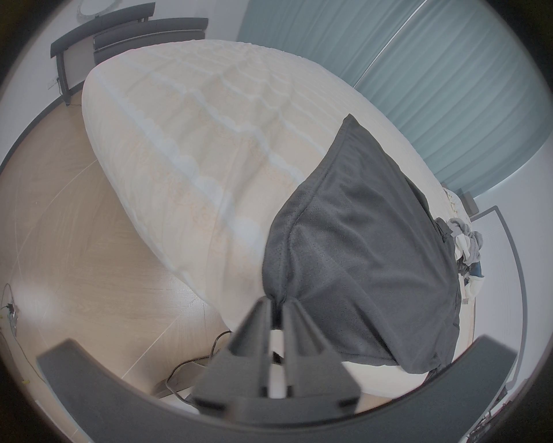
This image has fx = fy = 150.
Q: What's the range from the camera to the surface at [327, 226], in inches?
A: about 5.2 inches
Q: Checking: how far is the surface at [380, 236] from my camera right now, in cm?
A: about 15.8 centimetres
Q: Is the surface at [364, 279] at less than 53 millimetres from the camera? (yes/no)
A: no
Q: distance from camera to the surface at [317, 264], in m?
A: about 0.111 metres
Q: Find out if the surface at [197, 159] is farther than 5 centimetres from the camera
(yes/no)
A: yes
